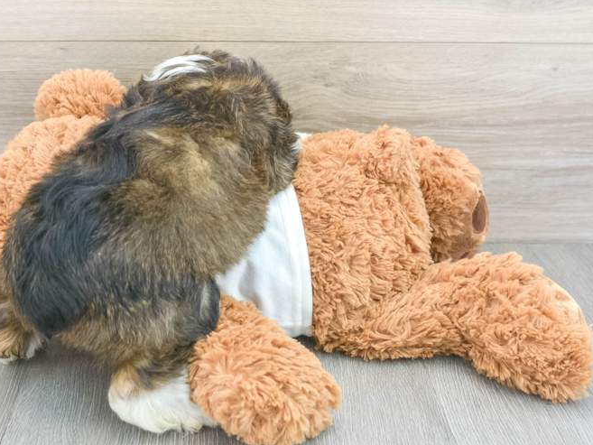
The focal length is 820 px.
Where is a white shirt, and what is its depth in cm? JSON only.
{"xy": [276, 269], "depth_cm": 66.5}
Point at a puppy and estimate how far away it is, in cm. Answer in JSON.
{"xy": [147, 229], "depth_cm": 58.6}
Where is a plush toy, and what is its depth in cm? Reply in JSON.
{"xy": [353, 259], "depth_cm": 67.3}
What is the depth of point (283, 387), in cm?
58.8
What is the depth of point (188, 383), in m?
0.60
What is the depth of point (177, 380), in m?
0.60
